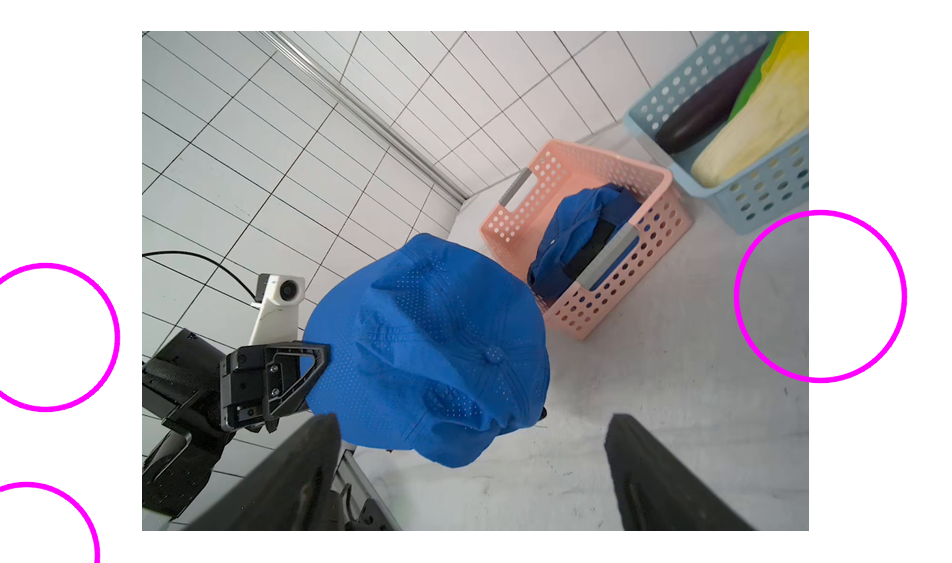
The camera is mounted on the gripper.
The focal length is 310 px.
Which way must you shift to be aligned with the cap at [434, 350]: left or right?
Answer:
Left
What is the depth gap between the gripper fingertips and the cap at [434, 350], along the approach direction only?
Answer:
About 96 millimetres
